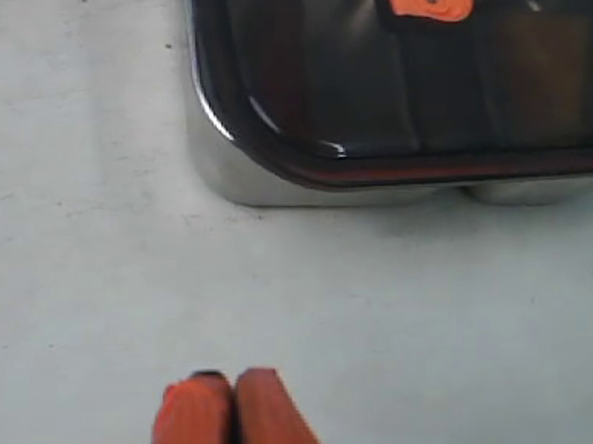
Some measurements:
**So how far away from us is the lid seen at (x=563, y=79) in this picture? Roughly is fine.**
31 cm.

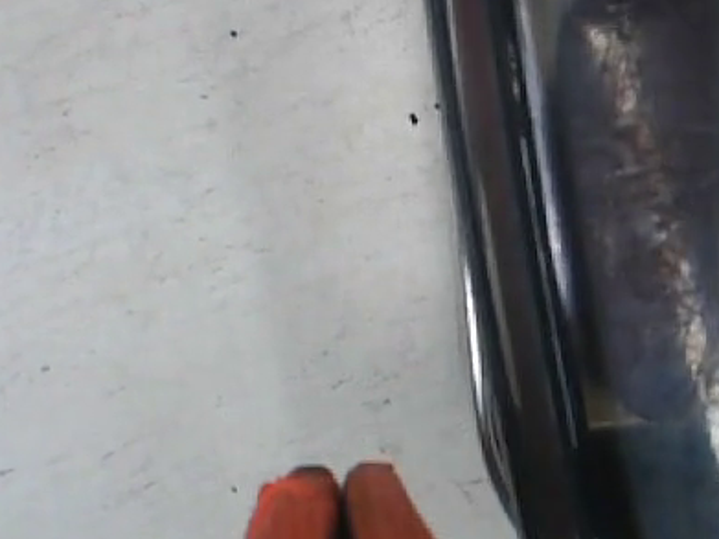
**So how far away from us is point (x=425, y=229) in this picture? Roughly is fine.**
20 cm.

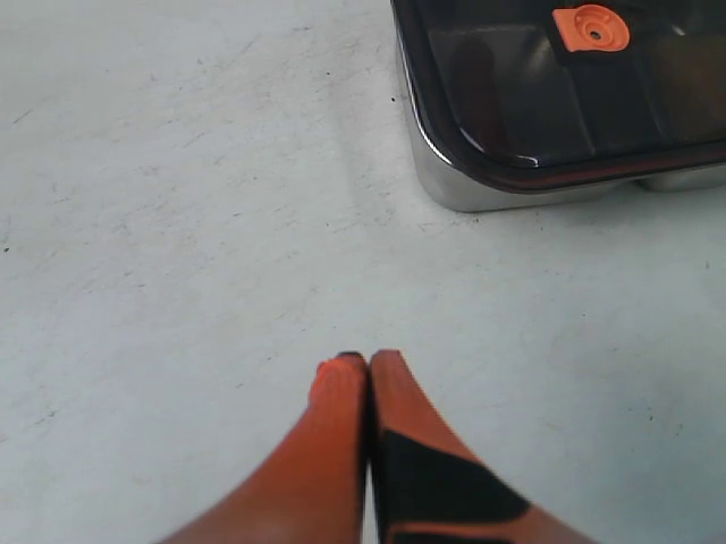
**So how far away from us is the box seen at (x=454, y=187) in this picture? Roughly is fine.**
27 cm.

